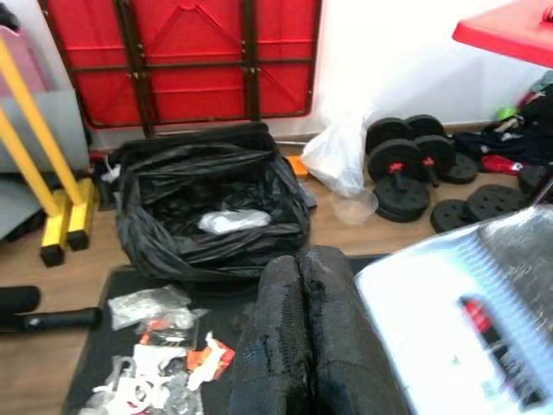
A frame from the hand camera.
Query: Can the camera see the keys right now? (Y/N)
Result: N
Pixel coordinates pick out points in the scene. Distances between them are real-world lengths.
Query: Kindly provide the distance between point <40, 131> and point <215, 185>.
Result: Point <40, 131> and point <215, 185> sit about 539 millimetres from each other.
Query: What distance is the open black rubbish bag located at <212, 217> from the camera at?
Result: In camera coordinates, the open black rubbish bag located at <212, 217> has a depth of 1039 millimetres.
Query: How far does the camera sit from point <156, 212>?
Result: Point <156, 212> has a depth from the camera of 1030 millimetres.
